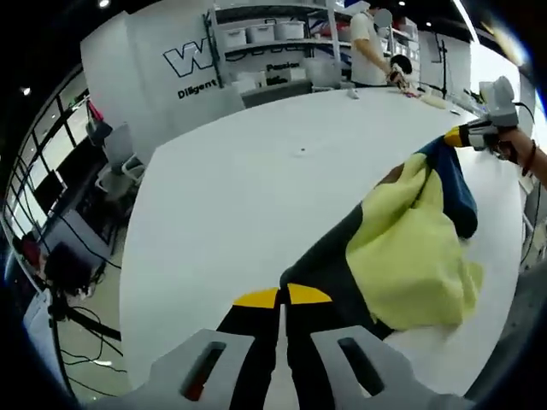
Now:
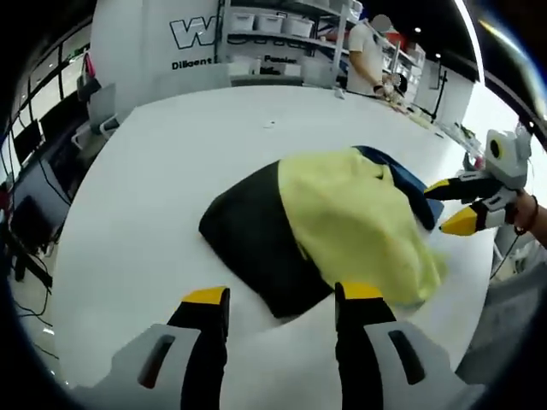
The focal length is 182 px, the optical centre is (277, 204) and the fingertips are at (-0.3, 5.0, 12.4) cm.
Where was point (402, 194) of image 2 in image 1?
[451, 223]
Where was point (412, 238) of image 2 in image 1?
[459, 269]
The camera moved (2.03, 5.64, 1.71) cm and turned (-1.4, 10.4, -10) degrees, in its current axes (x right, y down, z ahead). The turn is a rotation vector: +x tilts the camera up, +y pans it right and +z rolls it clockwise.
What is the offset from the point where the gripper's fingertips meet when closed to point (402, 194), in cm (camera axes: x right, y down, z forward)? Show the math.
Match in image 1: (451, 223)
Lens distortion: too large to triangulate
Depth by eye ≈ 18.3 cm
Right of the camera ≈ 15.2 cm
Down from the camera ≈ -1.3 cm
From the fingertips = (right, down, depth) - fingertips = (15.2, -1.3, 18.3) - (-0.3, 5.0, 12.4) = (15.5, -6.3, 5.9) cm
Would closing now pinch that exact spot? no
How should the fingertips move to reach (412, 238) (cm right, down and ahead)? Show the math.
Match in image 1: (459, 269)
Lens distortion: too large to triangulate
Depth by eye ≈ 14.9 cm
Right of the camera ≈ 14.1 cm
Down from the camera ≈ 3.6 cm
From the fingertips = (right, down, depth) - fingertips = (14.1, 3.6, 14.9) - (-0.3, 5.0, 12.4) = (14.4, -1.4, 2.5) cm
Would closing now pinch that exact spot? no
